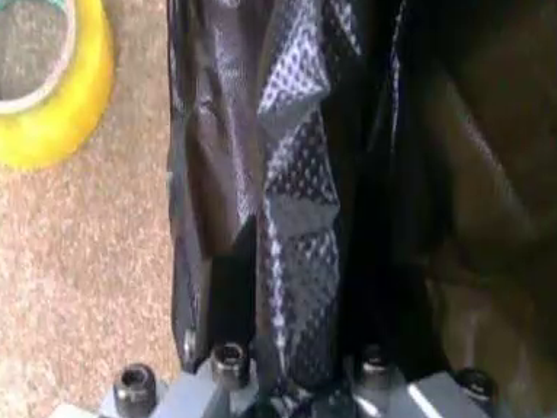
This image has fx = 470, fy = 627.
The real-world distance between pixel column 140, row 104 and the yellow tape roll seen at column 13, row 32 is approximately 9.9 cm.
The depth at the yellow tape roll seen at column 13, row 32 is 32.9 cm.
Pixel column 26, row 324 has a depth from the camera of 30.7 cm.
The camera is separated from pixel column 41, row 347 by 30.6 cm.
